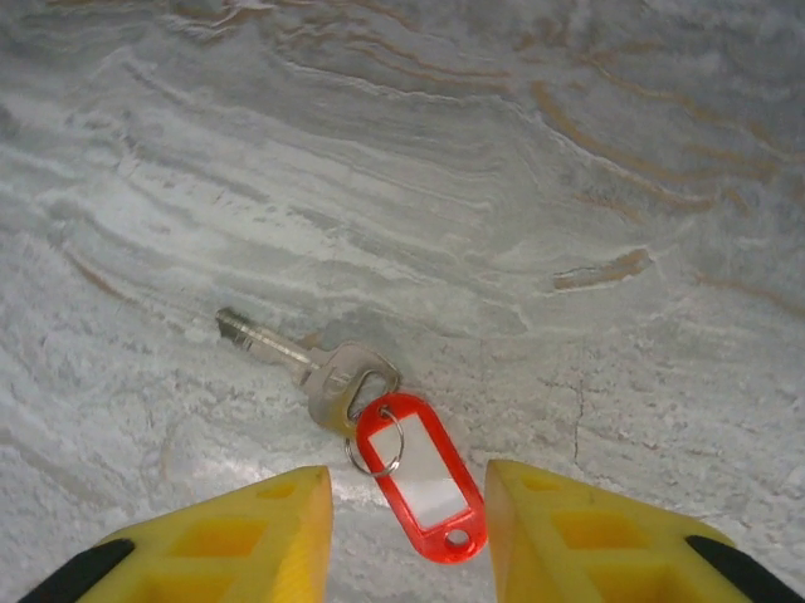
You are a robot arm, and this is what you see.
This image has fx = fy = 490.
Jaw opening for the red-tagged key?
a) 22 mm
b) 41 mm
a
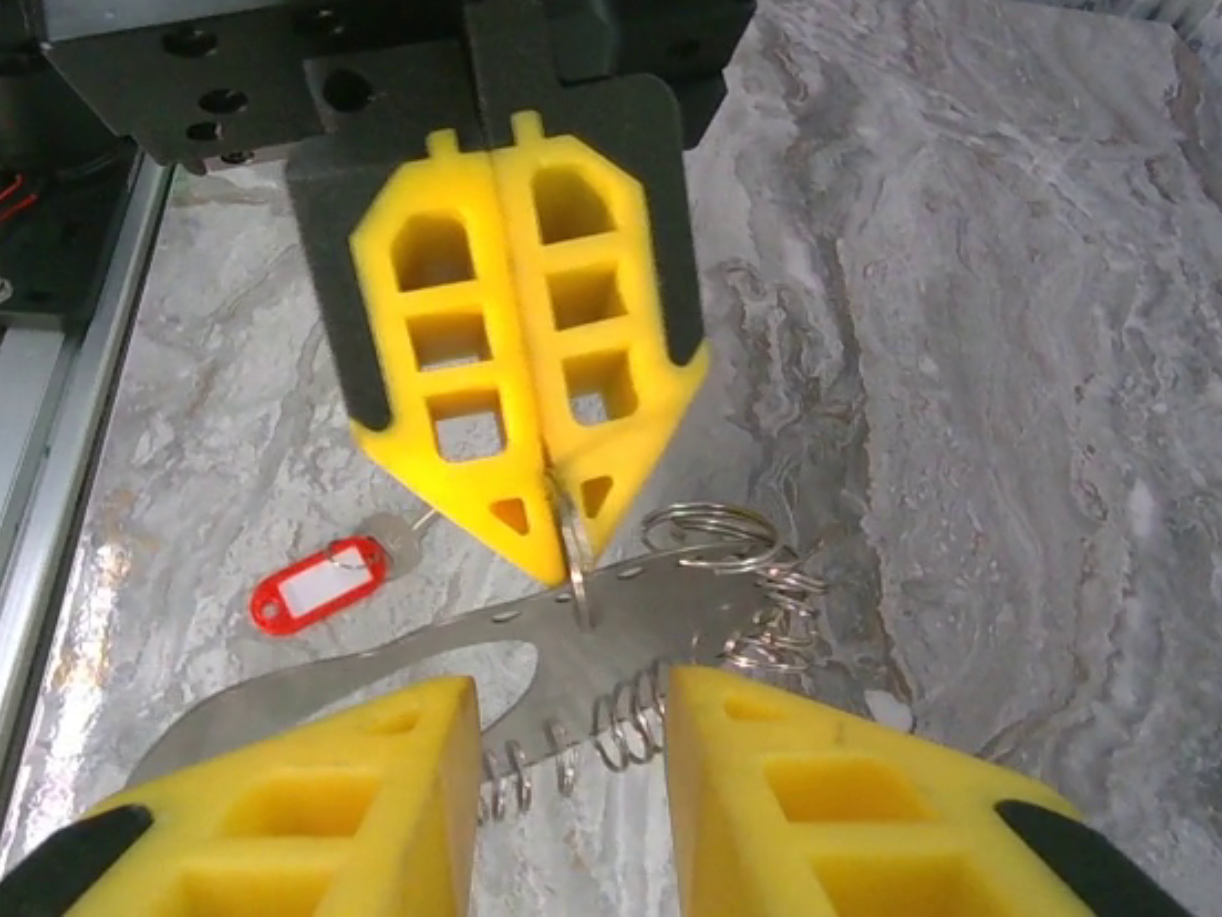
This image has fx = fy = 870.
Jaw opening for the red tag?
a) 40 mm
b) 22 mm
b
